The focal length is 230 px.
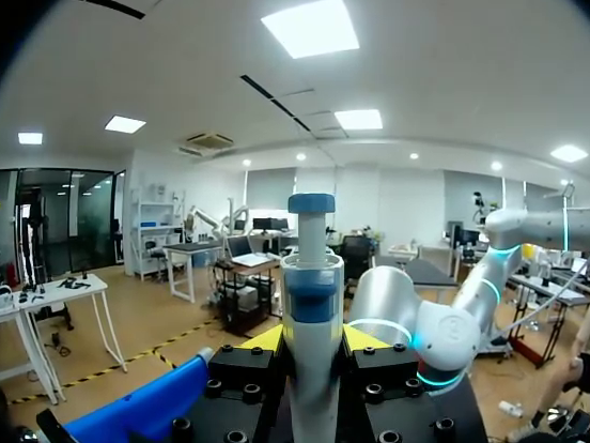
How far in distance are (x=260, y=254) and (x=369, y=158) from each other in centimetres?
333.8

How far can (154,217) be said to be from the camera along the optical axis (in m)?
4.187

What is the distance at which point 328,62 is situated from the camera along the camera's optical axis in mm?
1706

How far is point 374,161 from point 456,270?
9.822ft

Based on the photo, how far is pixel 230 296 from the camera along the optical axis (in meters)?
2.448

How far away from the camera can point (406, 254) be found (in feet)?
10.196

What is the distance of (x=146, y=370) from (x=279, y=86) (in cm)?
299.5

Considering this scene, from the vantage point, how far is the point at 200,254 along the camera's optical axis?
15.776 feet

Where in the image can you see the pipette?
(312,296)

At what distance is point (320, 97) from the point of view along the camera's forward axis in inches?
95.40

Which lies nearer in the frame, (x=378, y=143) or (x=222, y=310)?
(x=222, y=310)

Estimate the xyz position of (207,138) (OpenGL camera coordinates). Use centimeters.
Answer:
(-159.4, 152.8, -374.3)

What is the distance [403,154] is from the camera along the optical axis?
12.805 ft

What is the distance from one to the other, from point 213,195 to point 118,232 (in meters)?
2.805

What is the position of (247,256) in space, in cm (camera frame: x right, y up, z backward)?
(-51.1, -36.6, -237.5)

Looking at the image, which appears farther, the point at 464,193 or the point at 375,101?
the point at 464,193

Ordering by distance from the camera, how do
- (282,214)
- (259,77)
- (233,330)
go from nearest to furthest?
1. (259,77)
2. (233,330)
3. (282,214)

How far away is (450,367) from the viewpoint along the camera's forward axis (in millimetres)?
192
